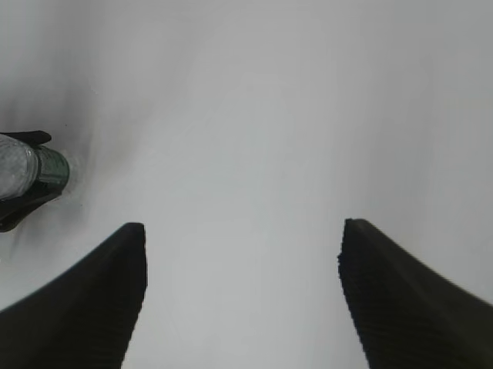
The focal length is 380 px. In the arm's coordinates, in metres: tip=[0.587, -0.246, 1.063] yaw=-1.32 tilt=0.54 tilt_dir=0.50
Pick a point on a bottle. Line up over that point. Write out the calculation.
Bottle: at (35, 170)
Going straight down, the gripper lands at: (278, 218)
Error right in the picture ≈ -0.218 m
Error up in the picture ≈ 0.049 m
Picture right, in the arm's axes = (cos(yaw), sin(yaw)) = (cos(-1.32), sin(-1.32)) = (0.248, -0.969)
Picture up, in the arm's axes = (-sin(yaw), cos(yaw)) = (0.969, 0.248)
Move = error right × picture right + error up × picture up = -0.218 × (0.248, -0.969) + 0.049 × (0.969, 0.248) = (-0.007, 0.223) m
Target = tip + move = (0.587, -0.246) + (-0.007, 0.223) = (0.580, -0.023) m
Distance to move = √((-0.007)² + 0.223²) = 0.223 m
Lined up before the move (within 0.02 m)? 0.223 ≥ 0.02, so no
